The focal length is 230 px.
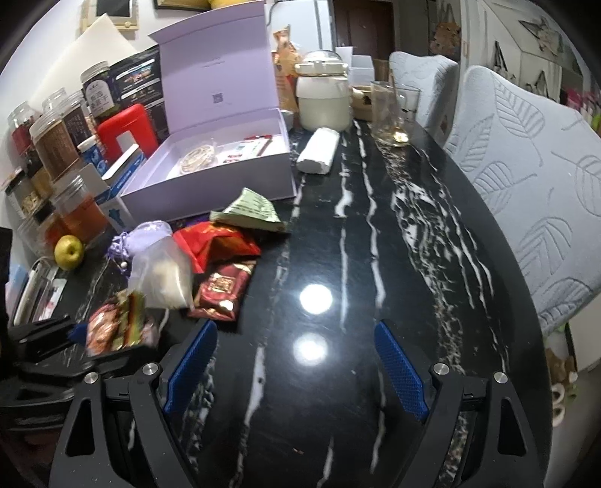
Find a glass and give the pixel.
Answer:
(390,112)

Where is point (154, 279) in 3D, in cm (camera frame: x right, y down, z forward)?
(-10.7, 1.7, 15.2)

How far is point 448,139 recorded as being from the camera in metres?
0.36

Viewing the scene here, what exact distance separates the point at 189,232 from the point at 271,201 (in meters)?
0.11

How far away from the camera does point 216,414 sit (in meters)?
0.12

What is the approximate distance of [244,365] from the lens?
14.9 cm

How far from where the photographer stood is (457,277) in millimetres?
174

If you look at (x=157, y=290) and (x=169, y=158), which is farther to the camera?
(x=169, y=158)

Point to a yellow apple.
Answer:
(68, 251)

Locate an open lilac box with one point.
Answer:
[210, 164]

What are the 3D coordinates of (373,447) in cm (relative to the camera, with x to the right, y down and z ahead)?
(4.9, 12.0, 10.2)

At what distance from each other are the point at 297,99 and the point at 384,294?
1.235 feet

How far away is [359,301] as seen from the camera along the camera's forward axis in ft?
0.57

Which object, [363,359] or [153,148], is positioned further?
[153,148]

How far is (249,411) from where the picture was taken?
127mm

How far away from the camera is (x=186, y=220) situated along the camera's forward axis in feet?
0.86

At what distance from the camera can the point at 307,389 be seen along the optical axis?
13.5 centimetres

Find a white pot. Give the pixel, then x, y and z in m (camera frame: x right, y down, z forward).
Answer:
[323,101], at (0.047, -0.263, 0.328)

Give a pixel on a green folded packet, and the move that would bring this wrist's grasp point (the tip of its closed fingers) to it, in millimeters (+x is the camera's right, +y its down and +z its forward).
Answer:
(250, 212), offset (-43, -77, 78)

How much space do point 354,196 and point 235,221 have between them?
5.57 inches

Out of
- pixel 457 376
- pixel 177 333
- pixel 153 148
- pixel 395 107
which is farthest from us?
pixel 153 148

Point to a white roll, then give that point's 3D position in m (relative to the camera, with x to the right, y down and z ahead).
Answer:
[319, 149], at (0.034, -0.150, 0.302)

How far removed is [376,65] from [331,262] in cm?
90.9
